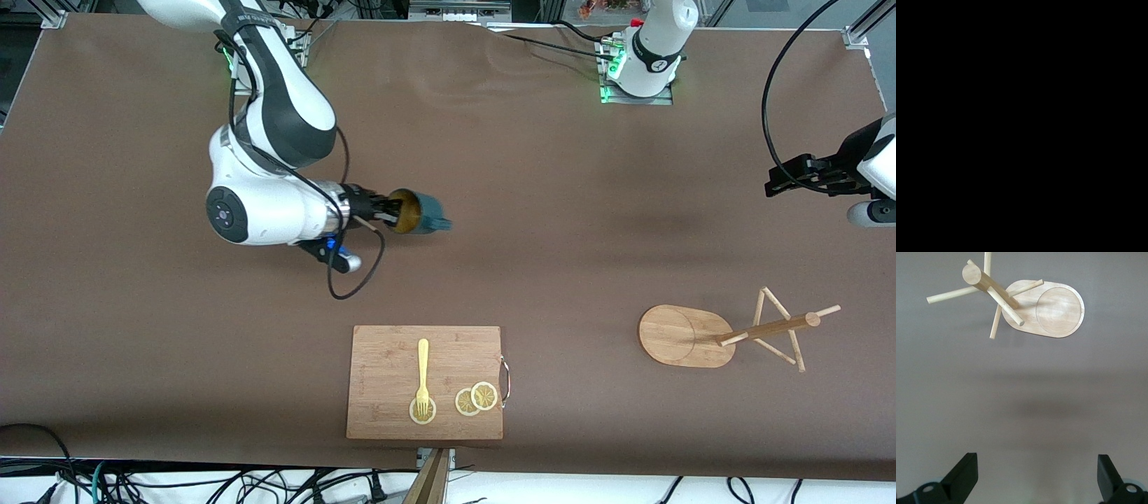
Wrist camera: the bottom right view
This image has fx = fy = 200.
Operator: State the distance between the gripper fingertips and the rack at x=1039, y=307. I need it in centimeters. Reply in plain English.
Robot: The separation between the fingertips and the rack at x=1039, y=307 measures 44.1 cm.
